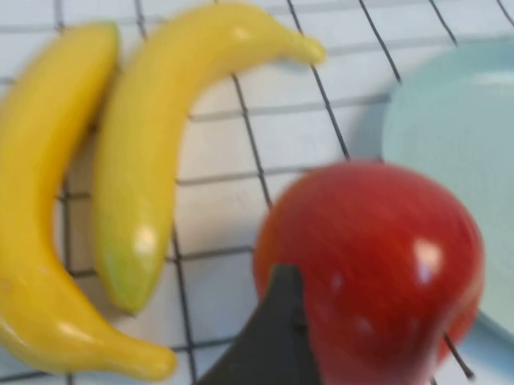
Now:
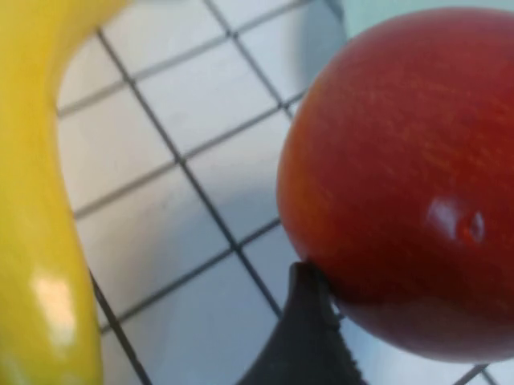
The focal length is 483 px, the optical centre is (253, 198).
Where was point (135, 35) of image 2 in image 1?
[261, 86]
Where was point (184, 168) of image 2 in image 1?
[261, 179]
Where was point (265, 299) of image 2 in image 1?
hidden
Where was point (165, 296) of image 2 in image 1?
[217, 255]
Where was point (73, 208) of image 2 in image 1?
[179, 180]
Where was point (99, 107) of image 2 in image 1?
[219, 124]
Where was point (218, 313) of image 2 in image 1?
[248, 279]
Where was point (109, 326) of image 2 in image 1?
[173, 260]
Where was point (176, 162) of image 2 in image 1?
[258, 174]
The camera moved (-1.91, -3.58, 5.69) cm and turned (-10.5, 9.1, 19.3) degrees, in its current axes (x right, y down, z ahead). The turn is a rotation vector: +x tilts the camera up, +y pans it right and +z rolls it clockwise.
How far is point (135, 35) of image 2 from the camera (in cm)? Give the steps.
In image 1: (261, 86)
Lens distortion: small
Without the rotation = (261, 86) rotated by (10.5, -9.1, -19.3) degrees = (127, 4)
Shift in y = 4 − 35 = -31 px
Pixels from centre = 4 − 198 = -194 px
Depth = (focal length × move down − pixels from centre × move ahead) ÷ shift = (483 × (-3.58) − (-194) × 5.69) ÷ (-31) = (-1729.14 − (-1103.86)) ÷ (-31) = -625.28 ÷ (-31) = 20.2 cm
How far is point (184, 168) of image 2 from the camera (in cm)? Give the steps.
In image 1: (261, 179)
Lens distortion: small
Without the rotation = (261, 179) rotated by (10.5, -9.1, -19.3) degrees = (162, 101)
Shift in y = 101 − 168 = -67 px
Pixels from centre = 101 − 198 = -97 px
Depth = (focal length × move down − pixels from centre × move ahead) ÷ shift = (483 × (-3.58) − (-97) × 5.69) ÷ (-67) = (-1729.14 − (-551.93)) ÷ (-67) = -1177.21 ÷ (-67) = 17.6 cm
